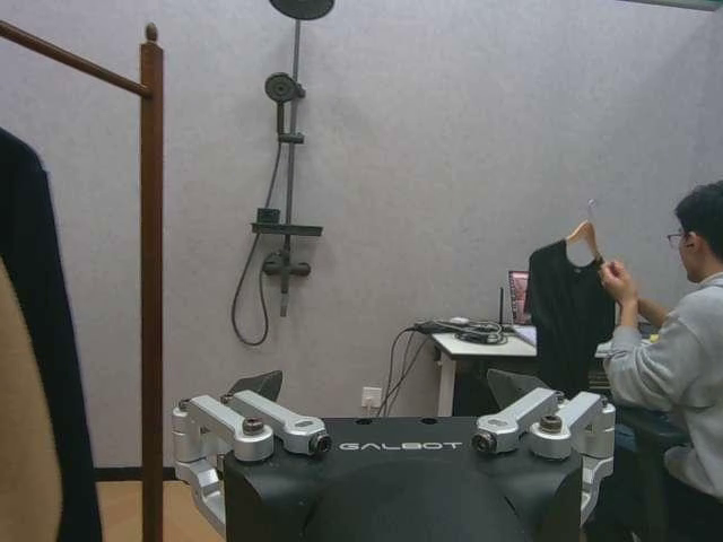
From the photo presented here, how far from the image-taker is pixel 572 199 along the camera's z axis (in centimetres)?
199.9

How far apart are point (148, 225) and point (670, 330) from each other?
4.095ft

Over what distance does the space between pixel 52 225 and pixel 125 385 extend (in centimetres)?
155.6

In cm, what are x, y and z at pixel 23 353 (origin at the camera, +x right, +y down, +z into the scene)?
(-36.6, 8.3, 47.2)

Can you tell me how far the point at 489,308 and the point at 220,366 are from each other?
3.952 feet

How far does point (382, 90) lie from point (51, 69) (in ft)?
4.239

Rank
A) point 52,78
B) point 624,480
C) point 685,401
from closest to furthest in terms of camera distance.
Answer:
point 685,401 → point 624,480 → point 52,78

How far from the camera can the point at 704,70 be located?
1.999m

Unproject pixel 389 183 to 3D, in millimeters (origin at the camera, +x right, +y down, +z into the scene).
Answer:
(102, -397, 1899)

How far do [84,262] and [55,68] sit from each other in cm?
75.4

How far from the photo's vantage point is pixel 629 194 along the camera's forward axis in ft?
6.651

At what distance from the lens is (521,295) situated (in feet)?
5.882

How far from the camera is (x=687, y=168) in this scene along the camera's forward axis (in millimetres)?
2043

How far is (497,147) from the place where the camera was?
1936 millimetres

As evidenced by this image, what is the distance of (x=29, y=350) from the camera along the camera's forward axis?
48.9 centimetres

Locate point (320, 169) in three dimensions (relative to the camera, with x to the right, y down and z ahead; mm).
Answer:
(-187, -446, 1861)

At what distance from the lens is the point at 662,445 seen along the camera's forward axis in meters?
1.013

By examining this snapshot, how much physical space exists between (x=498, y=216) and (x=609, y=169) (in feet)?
1.829

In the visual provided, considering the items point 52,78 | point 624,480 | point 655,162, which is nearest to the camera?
point 624,480

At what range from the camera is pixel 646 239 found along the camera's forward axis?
206.0 cm

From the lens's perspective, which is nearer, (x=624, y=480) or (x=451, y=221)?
(x=624, y=480)

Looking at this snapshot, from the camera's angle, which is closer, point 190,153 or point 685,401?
point 685,401
